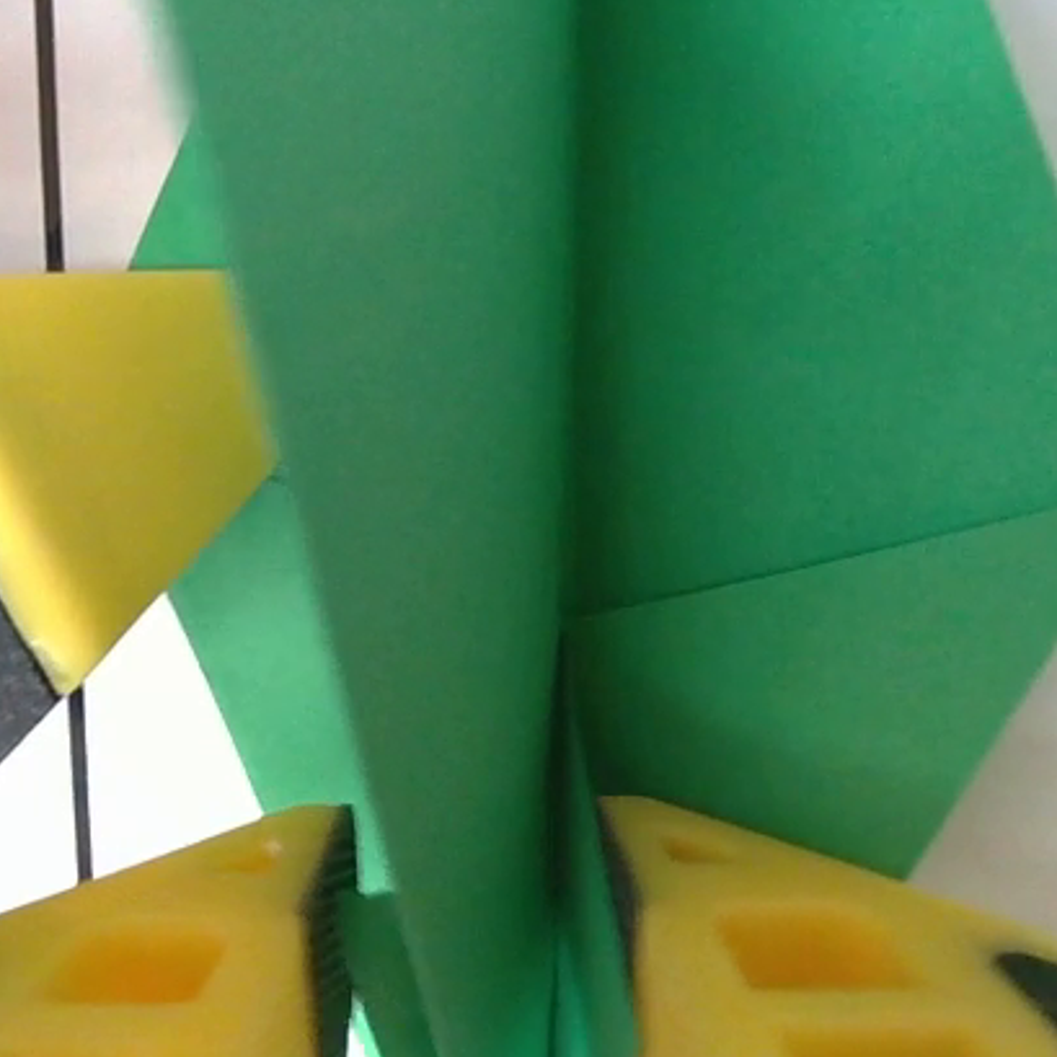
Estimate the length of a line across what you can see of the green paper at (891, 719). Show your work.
Physical size ~ 2.5 cm
Opposite edges: (854, 558), (922, 850)
Size in pixels = sqrt((922 - 854)**2 + (850 - 558)**2) = 300 px
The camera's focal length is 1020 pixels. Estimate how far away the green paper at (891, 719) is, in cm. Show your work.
Distance from the camera = focal length * physical size / size in pixels = 1020 * 2.5 / 300 = 8.5 cm
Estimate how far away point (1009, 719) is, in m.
0.083
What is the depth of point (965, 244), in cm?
7.5
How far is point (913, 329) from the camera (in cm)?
7.8
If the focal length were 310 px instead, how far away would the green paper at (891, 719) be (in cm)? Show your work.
Distance from the camera = focal length * physical size / size in pixels = 310 * 2.5 / 300 = 2.6 cm
